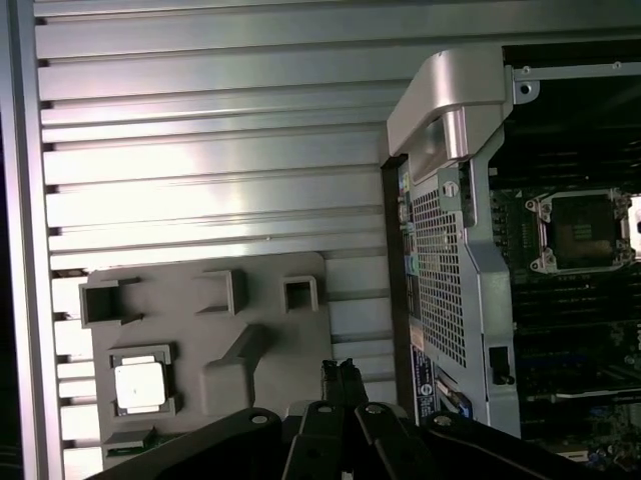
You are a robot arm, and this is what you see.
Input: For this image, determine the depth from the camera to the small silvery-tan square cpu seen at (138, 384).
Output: Approx. 34.8 cm
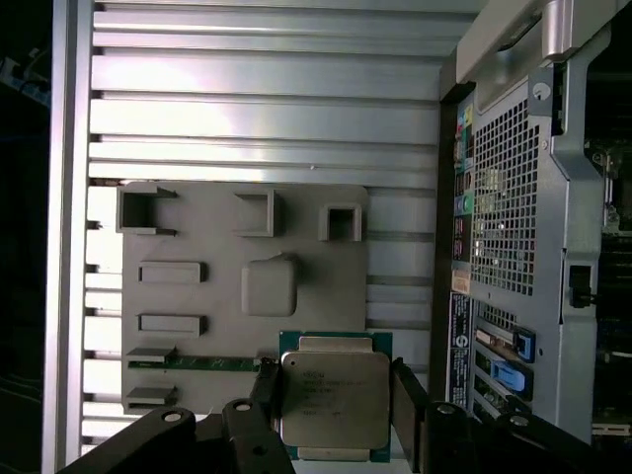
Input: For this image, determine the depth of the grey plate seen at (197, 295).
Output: Approx. 34.8 cm
